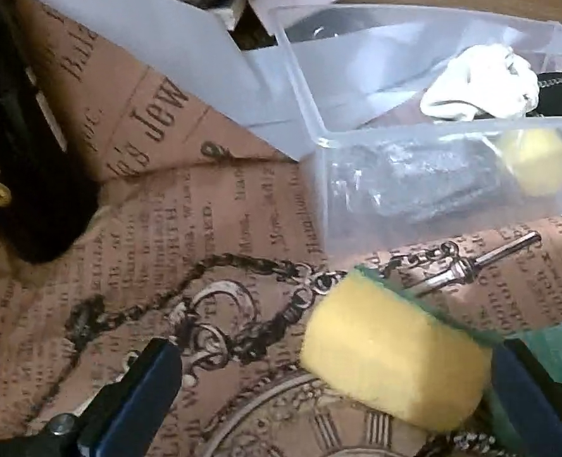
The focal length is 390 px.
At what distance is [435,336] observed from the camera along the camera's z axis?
0.112m

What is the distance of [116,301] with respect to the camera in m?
0.174

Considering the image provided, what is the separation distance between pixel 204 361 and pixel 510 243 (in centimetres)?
15.7

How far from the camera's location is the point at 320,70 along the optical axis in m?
0.267

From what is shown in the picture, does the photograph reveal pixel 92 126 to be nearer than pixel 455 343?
No

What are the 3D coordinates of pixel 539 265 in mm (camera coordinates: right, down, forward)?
(128, 18, 162)

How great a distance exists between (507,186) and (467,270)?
45 mm

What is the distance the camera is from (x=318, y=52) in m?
0.260

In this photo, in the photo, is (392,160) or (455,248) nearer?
(392,160)

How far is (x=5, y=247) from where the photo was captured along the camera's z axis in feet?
0.681

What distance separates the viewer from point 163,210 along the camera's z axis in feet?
0.693

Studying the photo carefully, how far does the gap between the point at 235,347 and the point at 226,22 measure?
209 mm

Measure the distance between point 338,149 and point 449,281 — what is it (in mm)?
85

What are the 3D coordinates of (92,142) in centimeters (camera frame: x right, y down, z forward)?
(-12.0, -5.3, 22.1)

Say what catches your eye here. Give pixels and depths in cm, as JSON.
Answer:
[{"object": "small yellow foam ball", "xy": [536, 161], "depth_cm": 14.6}, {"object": "white bundled cloth", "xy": [482, 85], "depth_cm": 19.5}]

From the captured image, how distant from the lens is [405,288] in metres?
0.164

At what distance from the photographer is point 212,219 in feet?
0.676

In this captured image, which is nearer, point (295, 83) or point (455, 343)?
point (455, 343)
